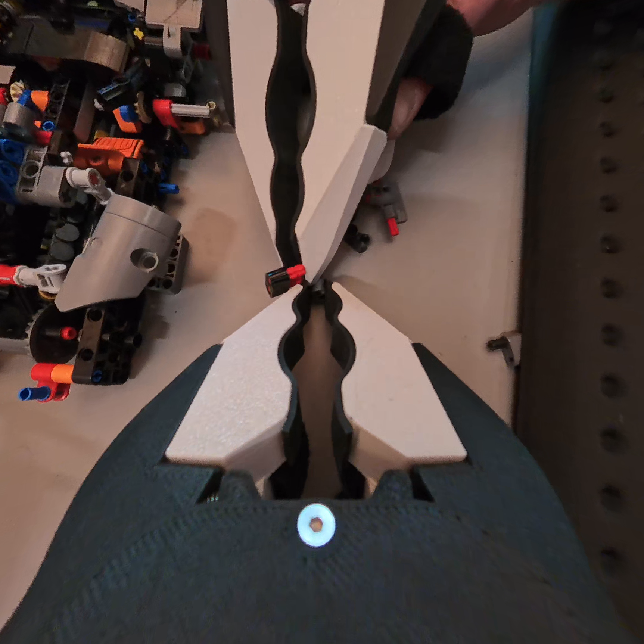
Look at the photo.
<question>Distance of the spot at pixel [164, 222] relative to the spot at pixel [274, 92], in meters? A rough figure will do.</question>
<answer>A string stretched from the spot at pixel [274, 92] to the spot at pixel [164, 222] would measure 0.06 m.</answer>
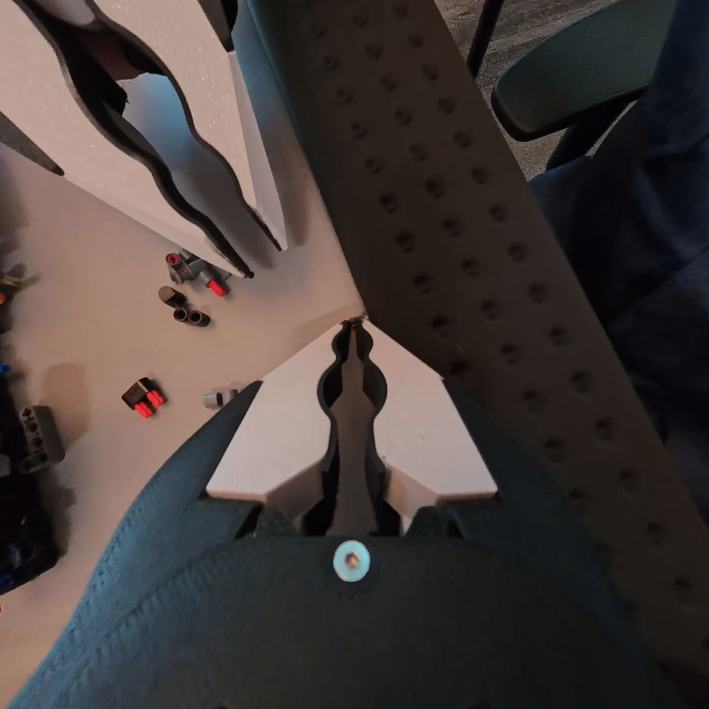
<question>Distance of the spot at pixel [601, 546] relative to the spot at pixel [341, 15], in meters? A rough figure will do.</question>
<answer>A string stretched from the spot at pixel [341, 15] to the spot at pixel [601, 546] would measure 0.29 m.</answer>
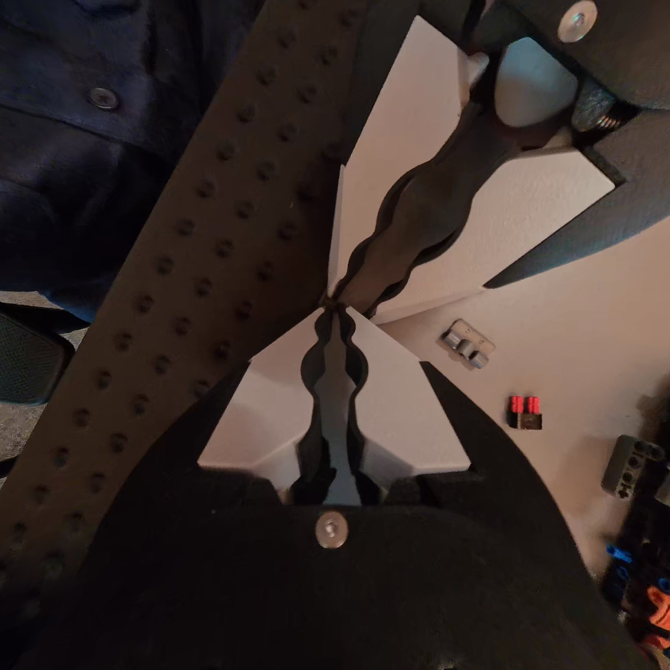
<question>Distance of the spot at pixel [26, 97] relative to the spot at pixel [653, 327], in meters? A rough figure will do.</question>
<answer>A string stretched from the spot at pixel [653, 327] to the spot at pixel [26, 97] would measure 0.33 m.</answer>
